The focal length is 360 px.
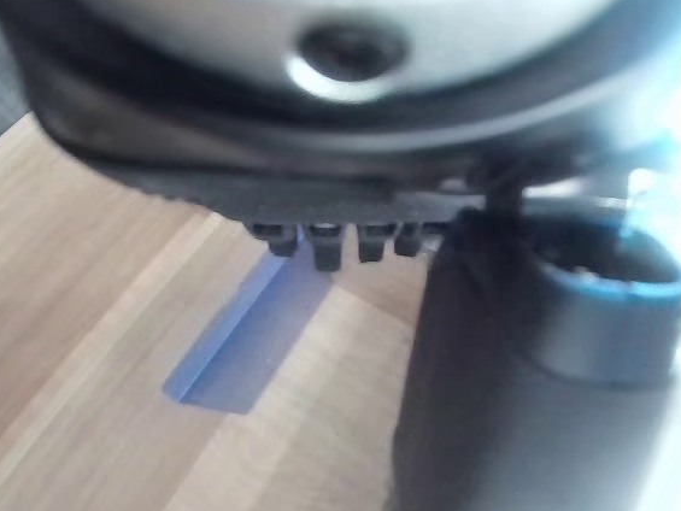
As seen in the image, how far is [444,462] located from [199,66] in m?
0.071

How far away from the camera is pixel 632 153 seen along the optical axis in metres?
0.048

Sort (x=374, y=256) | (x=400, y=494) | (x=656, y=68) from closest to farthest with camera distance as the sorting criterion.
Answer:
(x=656, y=68)
(x=400, y=494)
(x=374, y=256)

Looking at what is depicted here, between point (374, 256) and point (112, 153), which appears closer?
point (112, 153)

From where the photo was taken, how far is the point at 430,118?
51 millimetres

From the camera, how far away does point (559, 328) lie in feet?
0.137

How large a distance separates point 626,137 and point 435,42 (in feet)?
0.093

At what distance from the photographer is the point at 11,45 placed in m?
0.049

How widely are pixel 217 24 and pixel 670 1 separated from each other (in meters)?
0.052

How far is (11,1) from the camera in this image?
0.051 m

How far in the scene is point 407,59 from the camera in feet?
0.156

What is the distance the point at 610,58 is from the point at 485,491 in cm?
6.6

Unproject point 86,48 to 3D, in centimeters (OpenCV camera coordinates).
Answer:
(-3.3, -2.6, 4.9)

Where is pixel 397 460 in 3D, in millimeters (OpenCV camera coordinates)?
(12, 42, 70)

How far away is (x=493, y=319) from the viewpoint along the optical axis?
4.7 cm

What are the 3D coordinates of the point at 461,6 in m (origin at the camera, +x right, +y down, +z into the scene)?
(0.014, -0.029, 0.044)

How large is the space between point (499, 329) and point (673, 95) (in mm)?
37

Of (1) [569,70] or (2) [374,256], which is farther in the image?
(2) [374,256]

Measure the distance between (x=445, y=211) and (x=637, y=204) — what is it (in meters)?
0.029

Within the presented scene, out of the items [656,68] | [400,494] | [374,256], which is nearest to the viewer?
[656,68]

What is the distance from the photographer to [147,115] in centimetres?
5.4

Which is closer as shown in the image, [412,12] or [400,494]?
[412,12]

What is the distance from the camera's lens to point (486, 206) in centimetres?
5.7
